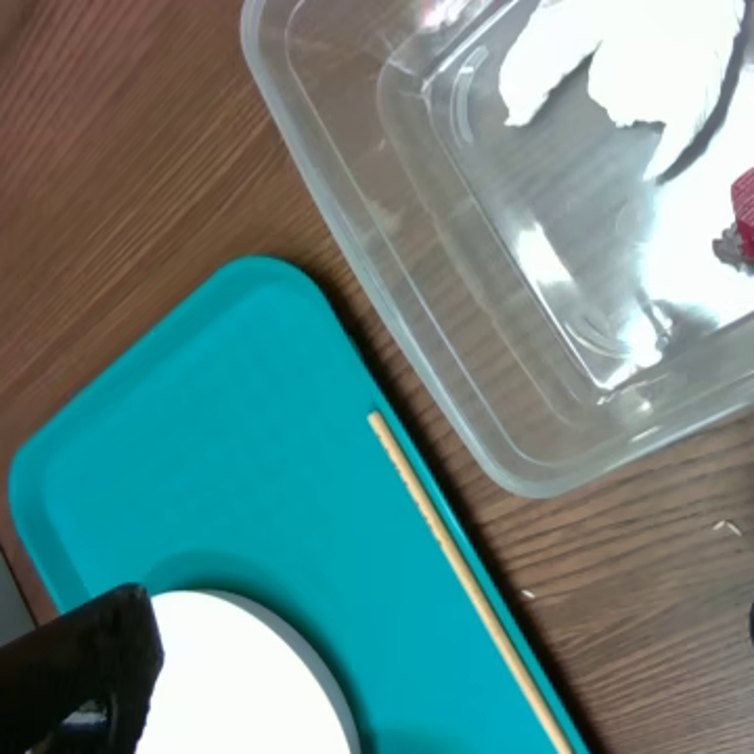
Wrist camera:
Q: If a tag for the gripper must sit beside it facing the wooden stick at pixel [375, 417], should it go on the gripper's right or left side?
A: left
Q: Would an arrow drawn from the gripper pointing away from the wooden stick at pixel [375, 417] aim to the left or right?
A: right
